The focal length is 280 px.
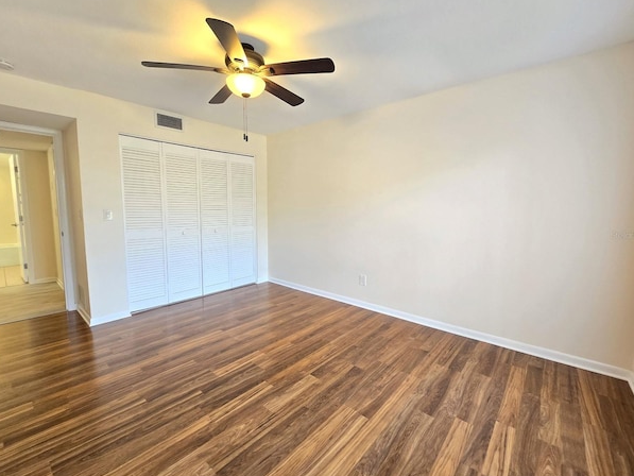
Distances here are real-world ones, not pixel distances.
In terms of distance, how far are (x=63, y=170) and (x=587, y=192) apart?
5.30 m

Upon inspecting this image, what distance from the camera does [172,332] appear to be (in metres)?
2.86

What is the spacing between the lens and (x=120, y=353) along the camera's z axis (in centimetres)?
244

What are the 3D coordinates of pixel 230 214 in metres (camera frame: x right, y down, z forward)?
(-1.31, -0.36, 4.20)

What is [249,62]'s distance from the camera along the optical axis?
6.33ft

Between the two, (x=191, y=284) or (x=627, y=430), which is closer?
(x=627, y=430)

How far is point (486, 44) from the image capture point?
2.01 m

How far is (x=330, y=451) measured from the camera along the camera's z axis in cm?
151

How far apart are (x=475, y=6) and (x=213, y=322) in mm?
3422

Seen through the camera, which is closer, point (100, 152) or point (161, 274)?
point (100, 152)

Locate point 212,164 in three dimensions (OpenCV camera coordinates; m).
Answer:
(-1.48, -1.05, 3.90)

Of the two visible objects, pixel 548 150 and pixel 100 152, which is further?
pixel 100 152

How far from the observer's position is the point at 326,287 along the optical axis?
4.02m

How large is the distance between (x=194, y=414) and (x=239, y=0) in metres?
2.48

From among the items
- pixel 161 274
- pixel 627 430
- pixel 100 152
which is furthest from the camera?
pixel 161 274

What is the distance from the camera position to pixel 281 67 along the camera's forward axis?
1.83 m

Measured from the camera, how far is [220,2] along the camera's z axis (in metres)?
1.57

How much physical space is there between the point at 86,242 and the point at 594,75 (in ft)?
15.6

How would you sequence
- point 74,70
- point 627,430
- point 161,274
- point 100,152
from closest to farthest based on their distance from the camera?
1. point 627,430
2. point 74,70
3. point 100,152
4. point 161,274

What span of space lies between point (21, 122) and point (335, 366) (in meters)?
4.00

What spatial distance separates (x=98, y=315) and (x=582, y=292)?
15.1 feet

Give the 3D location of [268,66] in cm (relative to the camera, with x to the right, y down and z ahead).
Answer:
(-33, -115, 185)

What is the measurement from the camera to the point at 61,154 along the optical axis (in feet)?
10.7
